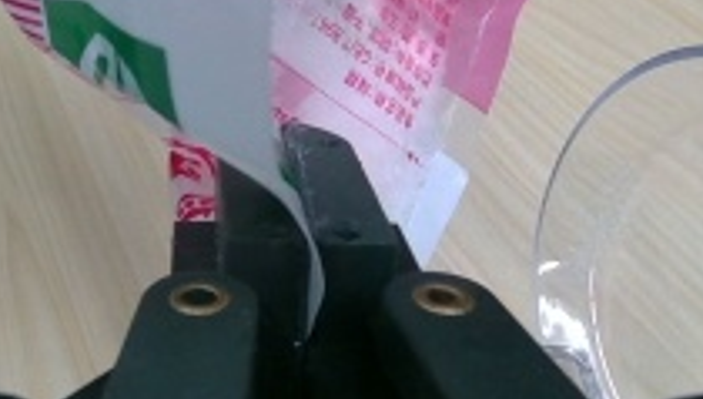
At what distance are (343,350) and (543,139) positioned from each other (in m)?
0.277

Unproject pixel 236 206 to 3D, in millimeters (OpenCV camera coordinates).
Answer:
(-14, 1, 87)

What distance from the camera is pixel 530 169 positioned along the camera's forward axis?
0.335m

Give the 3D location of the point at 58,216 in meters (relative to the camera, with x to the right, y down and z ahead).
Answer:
(-0.123, 0.008, 0.293)

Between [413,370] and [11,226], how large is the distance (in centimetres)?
26.2

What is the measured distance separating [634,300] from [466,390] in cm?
25.5

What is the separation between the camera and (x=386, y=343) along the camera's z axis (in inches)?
3.03

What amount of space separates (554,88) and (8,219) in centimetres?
25.8

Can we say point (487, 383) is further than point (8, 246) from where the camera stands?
No

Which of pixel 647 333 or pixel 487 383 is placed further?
pixel 647 333

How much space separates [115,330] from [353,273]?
8.19 inches

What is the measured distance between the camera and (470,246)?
0.307 metres

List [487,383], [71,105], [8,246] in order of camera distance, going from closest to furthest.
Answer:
[487,383] < [8,246] < [71,105]

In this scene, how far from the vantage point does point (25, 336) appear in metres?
0.261

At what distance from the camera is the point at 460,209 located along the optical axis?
31.7cm

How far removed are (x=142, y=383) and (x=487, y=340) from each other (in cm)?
3.2

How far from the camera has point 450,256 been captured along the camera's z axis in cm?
30.2

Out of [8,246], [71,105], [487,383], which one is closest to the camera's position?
[487,383]

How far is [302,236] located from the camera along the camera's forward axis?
8.4 cm

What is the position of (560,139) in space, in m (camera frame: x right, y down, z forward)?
(0.091, -0.028, 0.346)

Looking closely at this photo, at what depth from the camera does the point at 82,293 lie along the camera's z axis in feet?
0.899

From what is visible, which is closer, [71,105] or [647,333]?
[647,333]

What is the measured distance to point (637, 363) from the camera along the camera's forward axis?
28.6 centimetres
